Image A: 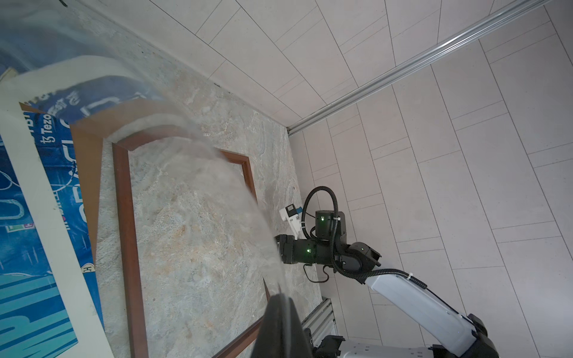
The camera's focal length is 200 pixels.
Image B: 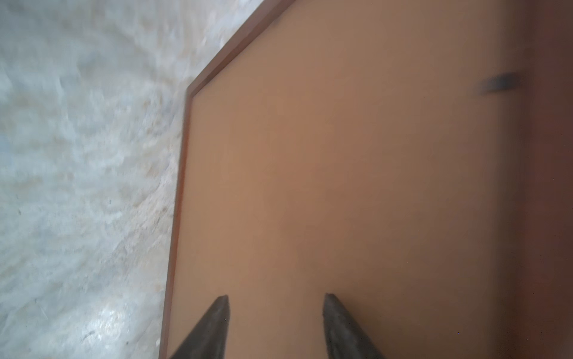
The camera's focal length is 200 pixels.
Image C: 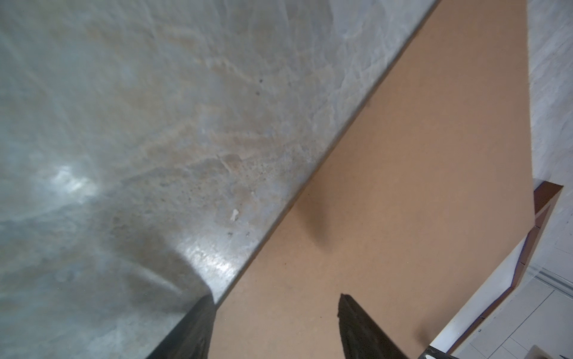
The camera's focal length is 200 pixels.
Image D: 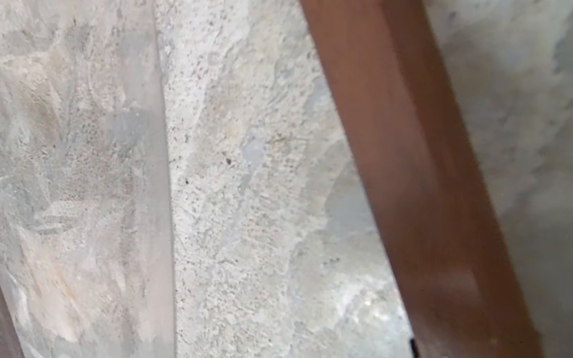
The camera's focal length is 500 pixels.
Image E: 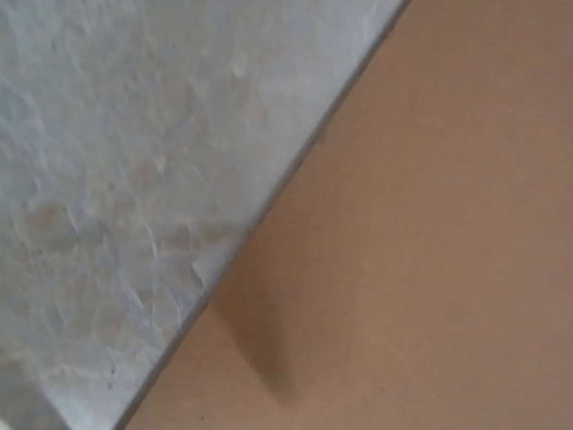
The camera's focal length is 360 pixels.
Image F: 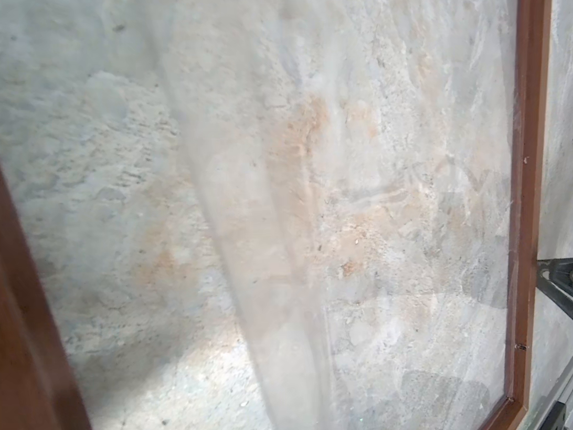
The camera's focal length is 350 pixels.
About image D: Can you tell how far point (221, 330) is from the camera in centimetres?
Somewhere near 17 cm.
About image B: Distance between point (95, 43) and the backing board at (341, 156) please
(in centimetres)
They're about 30 cm apart.
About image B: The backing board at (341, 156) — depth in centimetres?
10 cm or so.
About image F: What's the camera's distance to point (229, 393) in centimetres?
The camera is 12 cm from point (229, 393).
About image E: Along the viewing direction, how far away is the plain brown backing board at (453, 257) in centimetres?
About 15 cm from the camera.
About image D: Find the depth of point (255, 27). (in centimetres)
It's 13 cm away.
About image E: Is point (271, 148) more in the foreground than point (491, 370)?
yep
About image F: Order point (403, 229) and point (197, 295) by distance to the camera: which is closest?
Point (197, 295) sits closer.
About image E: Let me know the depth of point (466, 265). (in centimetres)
I'd say 15 cm.
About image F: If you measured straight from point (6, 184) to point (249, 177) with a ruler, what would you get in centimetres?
It comes to 6 cm.
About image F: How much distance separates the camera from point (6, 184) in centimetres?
About 9 cm.
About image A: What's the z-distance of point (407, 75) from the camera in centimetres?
Looks like 72 cm.
